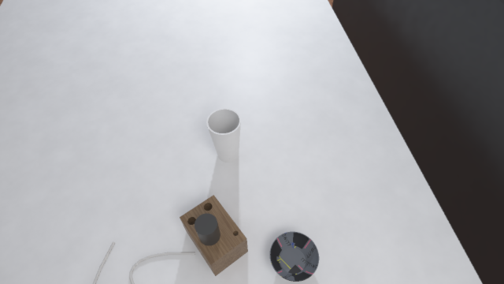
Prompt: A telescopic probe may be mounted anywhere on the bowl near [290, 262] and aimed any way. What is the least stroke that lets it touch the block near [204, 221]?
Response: 3.9 cm.

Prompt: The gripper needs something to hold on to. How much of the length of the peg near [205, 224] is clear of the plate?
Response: 4.8 cm.

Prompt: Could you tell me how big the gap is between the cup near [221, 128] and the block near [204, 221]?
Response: 10.6 cm.

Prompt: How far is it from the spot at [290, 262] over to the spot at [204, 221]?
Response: 17.9 cm.

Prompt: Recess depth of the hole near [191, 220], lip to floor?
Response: 1.8 cm.

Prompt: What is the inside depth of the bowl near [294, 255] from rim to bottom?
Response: 2.8 cm.

